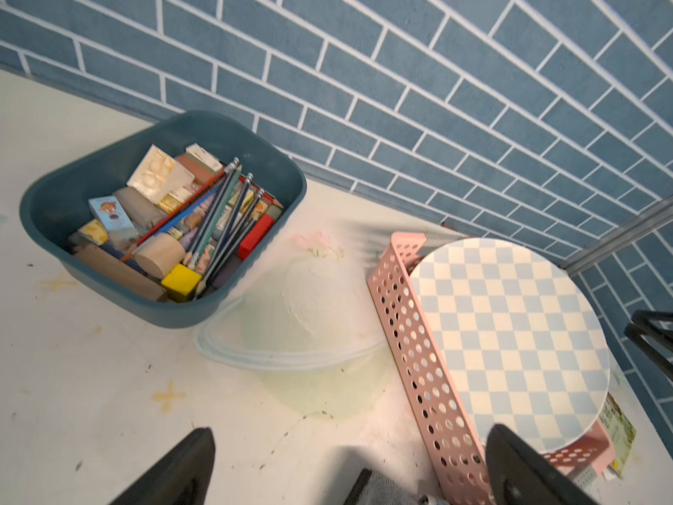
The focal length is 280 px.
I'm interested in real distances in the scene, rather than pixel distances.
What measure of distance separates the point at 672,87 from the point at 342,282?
54.8 centimetres

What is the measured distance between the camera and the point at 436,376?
27.8 centimetres

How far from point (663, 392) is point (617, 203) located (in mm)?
371

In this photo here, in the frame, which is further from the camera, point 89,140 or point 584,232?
point 584,232

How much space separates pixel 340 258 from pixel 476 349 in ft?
0.696

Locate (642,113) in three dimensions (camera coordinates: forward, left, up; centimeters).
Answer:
(42.5, -47.6, 20.2)

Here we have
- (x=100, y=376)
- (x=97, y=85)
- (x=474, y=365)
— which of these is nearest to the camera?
(x=100, y=376)

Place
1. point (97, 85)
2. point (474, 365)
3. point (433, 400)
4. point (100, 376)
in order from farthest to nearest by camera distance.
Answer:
point (97, 85) → point (474, 365) → point (433, 400) → point (100, 376)

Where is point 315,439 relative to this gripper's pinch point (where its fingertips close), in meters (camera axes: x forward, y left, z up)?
(0.173, 0.024, -0.114)

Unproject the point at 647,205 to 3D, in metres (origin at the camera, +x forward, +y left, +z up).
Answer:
(0.581, -0.675, 0.096)

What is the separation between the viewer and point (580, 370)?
1.039ft

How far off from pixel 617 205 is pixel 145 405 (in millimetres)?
853

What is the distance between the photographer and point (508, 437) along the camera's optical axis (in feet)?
0.266

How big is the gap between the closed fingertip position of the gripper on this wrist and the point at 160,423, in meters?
0.212

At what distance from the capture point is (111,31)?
347 millimetres

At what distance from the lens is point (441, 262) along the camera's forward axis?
38.2 centimetres

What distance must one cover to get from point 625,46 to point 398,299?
1.407 ft

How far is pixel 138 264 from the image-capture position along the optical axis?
0.263m

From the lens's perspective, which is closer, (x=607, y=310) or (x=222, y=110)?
(x=222, y=110)

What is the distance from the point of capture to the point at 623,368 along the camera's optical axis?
0.588 meters

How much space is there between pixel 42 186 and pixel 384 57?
1.209ft

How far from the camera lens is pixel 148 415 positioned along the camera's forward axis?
22.8 centimetres

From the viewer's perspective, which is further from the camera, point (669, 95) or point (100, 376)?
point (669, 95)

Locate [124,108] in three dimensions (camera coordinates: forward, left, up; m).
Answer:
(0.409, 0.287, 0.182)

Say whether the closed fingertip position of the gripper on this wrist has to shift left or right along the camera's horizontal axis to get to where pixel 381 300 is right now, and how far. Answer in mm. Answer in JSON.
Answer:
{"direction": "right", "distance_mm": 55}

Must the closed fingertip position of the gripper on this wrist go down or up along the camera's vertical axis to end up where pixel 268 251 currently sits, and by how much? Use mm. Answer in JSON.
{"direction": "up", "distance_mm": 54}

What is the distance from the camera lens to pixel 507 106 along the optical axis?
420mm
